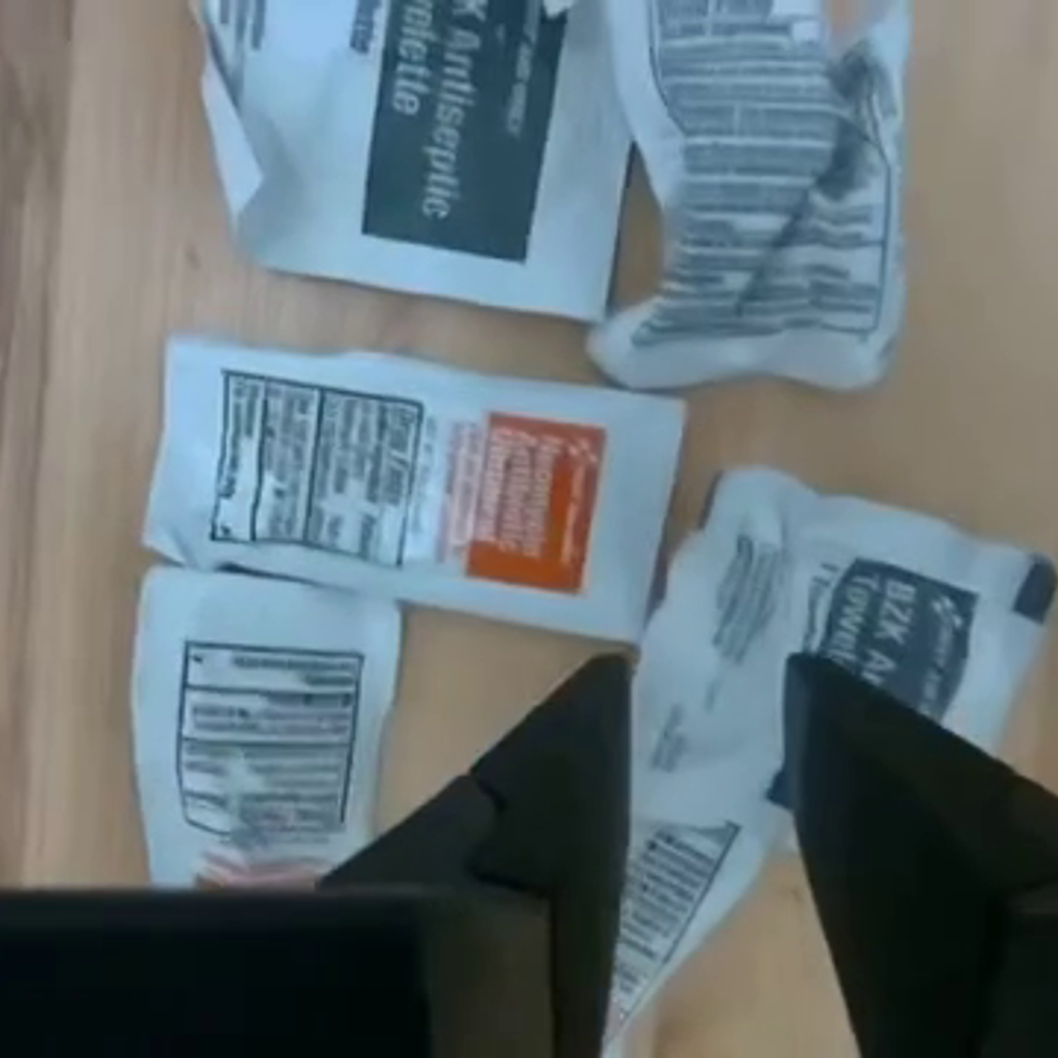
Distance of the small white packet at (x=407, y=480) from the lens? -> 116 millimeters
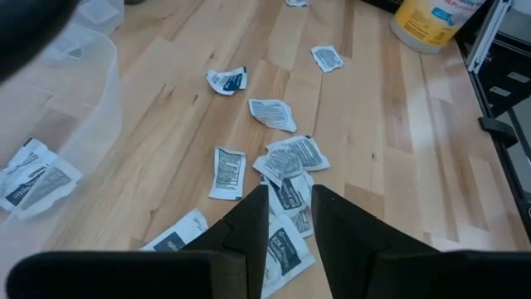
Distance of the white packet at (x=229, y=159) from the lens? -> 256 millimeters
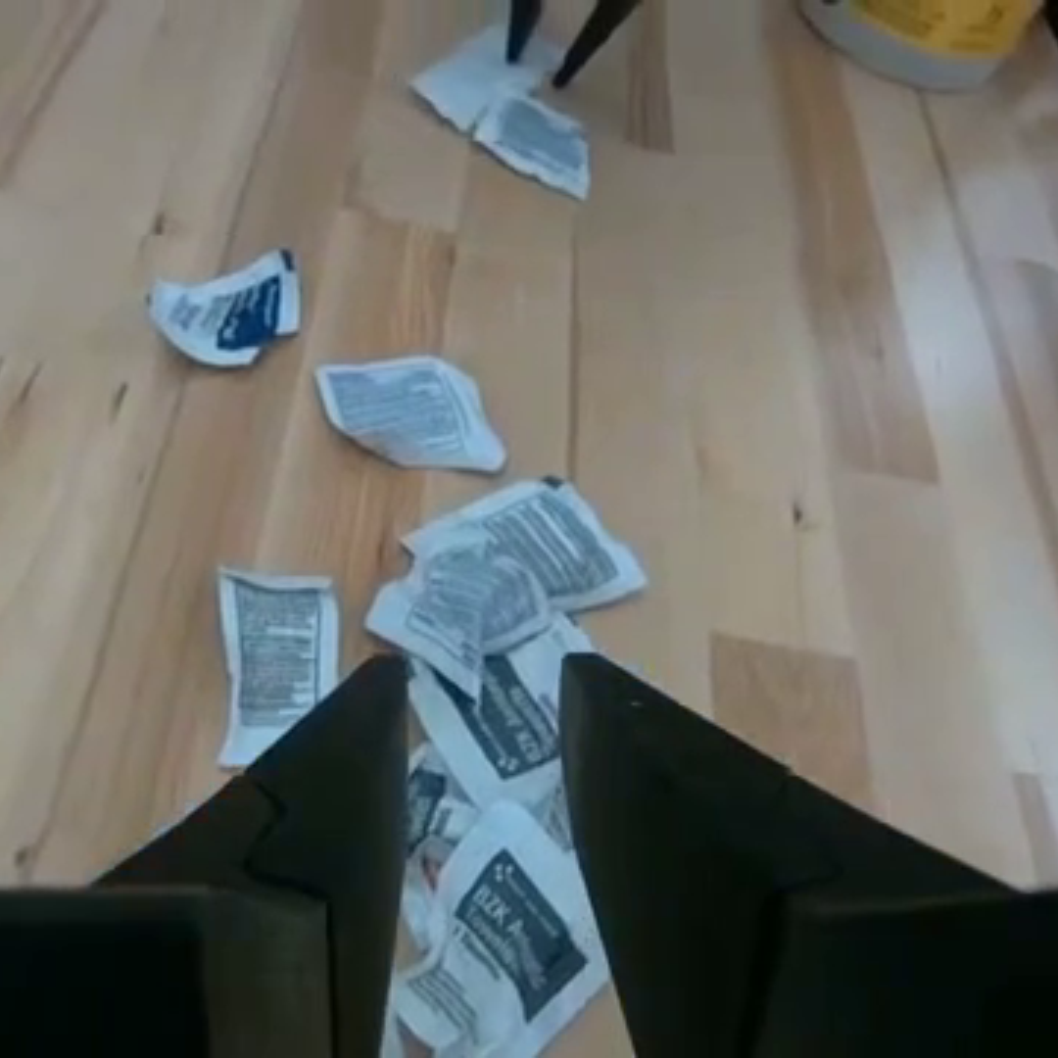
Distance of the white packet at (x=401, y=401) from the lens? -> 290 millimeters
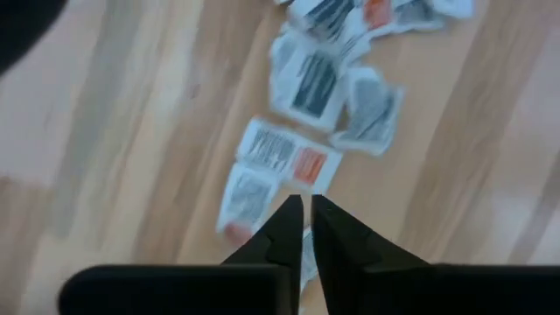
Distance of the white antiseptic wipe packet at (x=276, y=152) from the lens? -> 180 millimeters
